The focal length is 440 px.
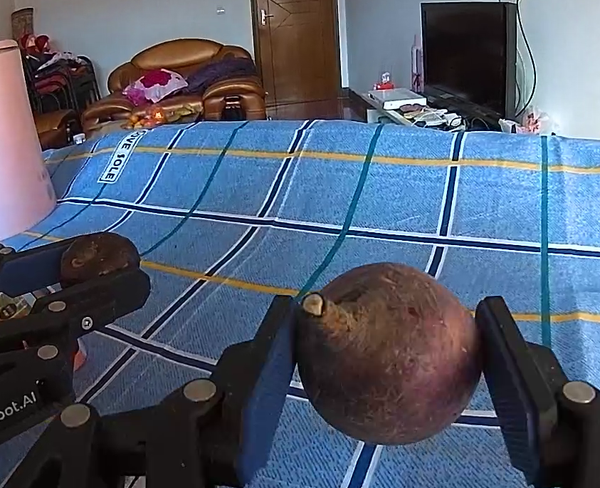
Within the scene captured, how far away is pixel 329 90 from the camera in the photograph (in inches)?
173.09

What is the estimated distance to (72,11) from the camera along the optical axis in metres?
3.503

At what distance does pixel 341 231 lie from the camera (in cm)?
34.8

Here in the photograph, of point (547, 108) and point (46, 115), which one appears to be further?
point (46, 115)

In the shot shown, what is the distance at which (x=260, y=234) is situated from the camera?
36.6 centimetres

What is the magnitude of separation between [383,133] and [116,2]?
169.58 inches

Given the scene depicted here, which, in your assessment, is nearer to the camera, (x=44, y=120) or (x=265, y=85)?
(x=44, y=120)

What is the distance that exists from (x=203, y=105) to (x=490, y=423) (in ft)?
10.723

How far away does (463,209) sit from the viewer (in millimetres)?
328

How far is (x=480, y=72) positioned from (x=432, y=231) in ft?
4.789

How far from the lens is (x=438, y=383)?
0.092 meters

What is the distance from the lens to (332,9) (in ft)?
13.106

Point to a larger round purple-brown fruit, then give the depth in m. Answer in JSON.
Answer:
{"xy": [389, 362], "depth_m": 0.093}

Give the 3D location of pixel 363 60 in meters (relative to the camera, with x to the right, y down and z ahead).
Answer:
(0.539, -1.659, 3.689)

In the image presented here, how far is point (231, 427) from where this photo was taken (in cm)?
7.2

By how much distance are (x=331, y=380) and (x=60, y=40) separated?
4.743 meters

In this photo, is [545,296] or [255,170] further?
[255,170]

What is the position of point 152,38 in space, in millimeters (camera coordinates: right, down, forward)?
(-1525, -1924, 3777)
